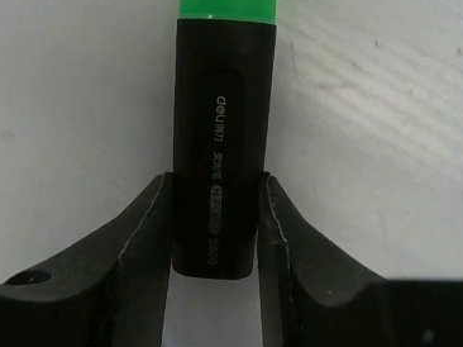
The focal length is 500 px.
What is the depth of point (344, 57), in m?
0.148
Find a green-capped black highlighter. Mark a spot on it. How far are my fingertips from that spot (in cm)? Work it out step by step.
Where the fingertips would meet: at (217, 189), depth ≈ 14.9 cm
Green-capped black highlighter: at (225, 32), depth ≈ 13.0 cm
Ahead = object depth - fingertip depth = 13.0 - 14.9 = -1.9 cm
Right of the fingertips ≈ 0.3 cm
Down from the fingertips ≈ -4.3 cm
Distance = sqrt(ahead^2 + right^2 + down^2) = sqrt((-1.9)^2 + 0.3^2 + (-4.3)^2) = 4.7 cm
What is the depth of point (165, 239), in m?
0.118
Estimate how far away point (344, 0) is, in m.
0.146
